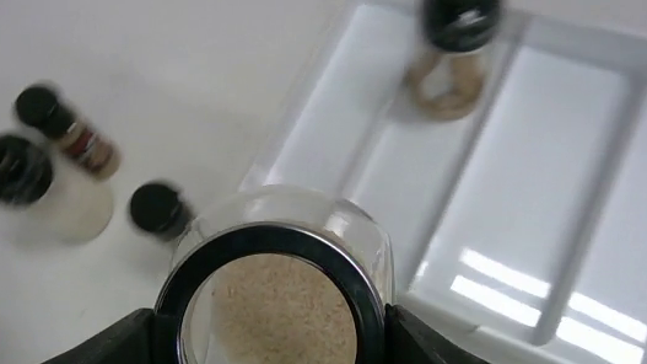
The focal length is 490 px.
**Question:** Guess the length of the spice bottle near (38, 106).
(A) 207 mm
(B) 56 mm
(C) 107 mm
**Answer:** C

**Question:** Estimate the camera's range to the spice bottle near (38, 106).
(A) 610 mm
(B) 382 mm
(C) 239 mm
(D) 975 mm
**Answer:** B

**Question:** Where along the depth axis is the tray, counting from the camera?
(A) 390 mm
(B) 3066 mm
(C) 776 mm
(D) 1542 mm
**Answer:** A

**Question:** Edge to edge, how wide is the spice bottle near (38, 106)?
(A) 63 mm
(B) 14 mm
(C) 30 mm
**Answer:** C

